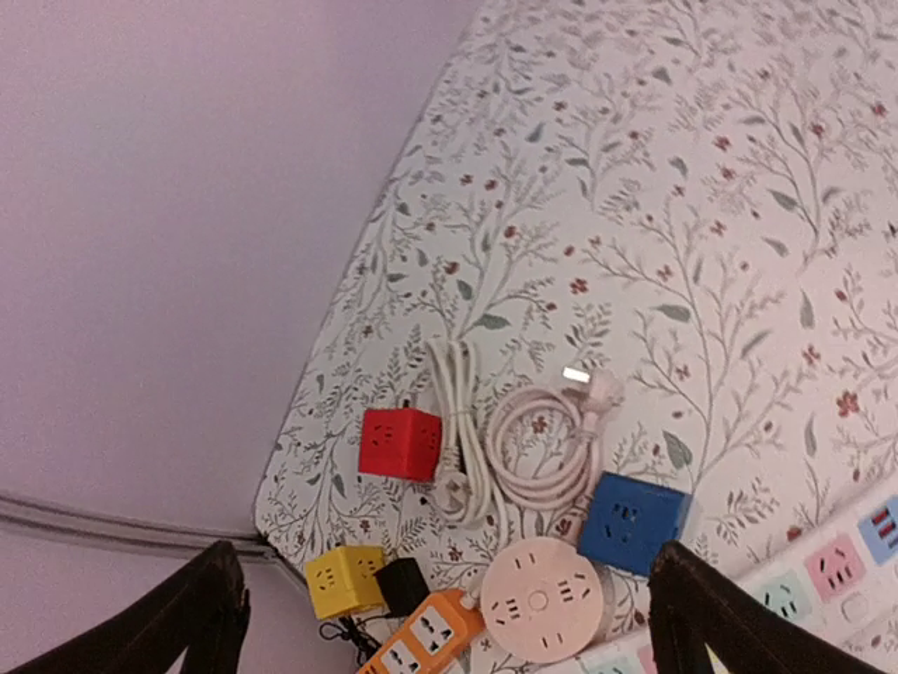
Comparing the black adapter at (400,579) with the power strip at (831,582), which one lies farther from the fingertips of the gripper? The black adapter
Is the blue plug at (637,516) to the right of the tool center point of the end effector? Yes
